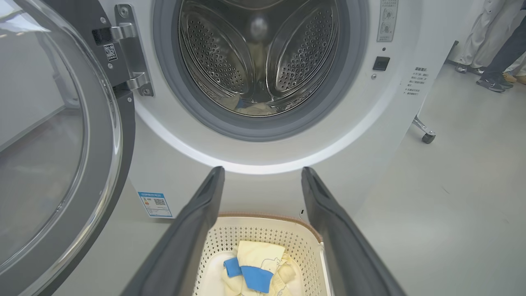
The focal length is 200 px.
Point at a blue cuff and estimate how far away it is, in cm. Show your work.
Position in the image: (258, 276)
Edges: (243, 275), (270, 282)
Size in the image = √((270 − 243)² + (282 − 275)²) = 28 px
Real size ≈ 5.5 cm
Depth = focal length × real size ÷ size in the image = 200 × 5.5 ÷ 28 = 39.3 cm
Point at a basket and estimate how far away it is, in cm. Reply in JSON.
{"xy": [280, 230], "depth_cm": 44.8}
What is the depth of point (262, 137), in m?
0.401
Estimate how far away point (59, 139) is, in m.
0.213
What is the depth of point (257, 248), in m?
0.432
